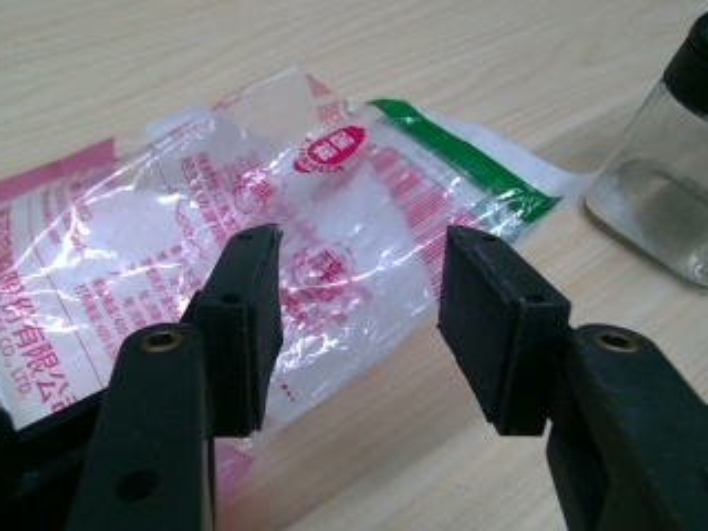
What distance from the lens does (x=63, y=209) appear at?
14.4 cm

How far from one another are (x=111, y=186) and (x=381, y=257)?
90mm

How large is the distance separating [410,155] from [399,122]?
1.9 centimetres

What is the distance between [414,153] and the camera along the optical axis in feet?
0.545

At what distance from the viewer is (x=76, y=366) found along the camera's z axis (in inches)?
5.13

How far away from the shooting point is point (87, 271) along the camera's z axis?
142 mm

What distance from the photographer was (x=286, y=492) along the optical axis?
5.75 inches

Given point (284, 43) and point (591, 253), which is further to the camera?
point (284, 43)

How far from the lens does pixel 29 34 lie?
0.898 feet

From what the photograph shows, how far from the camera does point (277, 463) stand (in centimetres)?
15.1

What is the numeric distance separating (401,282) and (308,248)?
3.1 centimetres

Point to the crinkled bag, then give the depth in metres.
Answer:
(87, 253), 0.143 metres

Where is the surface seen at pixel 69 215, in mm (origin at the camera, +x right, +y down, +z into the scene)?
(-88, -15, 144)

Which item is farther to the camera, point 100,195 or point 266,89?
point 266,89

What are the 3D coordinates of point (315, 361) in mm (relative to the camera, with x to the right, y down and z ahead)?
(-11, 27, 136)

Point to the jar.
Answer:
[689, 211]

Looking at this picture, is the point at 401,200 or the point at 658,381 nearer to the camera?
the point at 658,381

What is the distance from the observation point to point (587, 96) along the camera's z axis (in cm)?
29.2

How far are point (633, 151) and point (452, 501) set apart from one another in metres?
0.156
